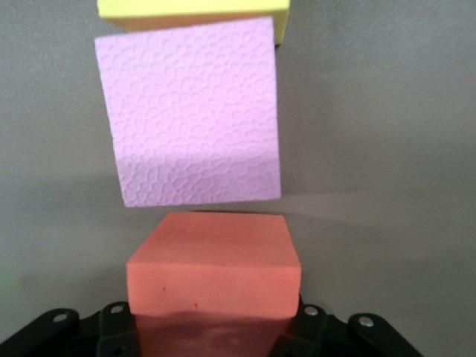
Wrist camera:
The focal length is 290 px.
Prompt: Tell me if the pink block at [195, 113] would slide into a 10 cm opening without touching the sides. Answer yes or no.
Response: Yes.

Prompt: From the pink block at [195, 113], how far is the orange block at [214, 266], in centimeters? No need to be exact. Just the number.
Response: 5

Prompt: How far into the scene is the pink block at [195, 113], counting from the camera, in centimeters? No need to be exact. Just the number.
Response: 10

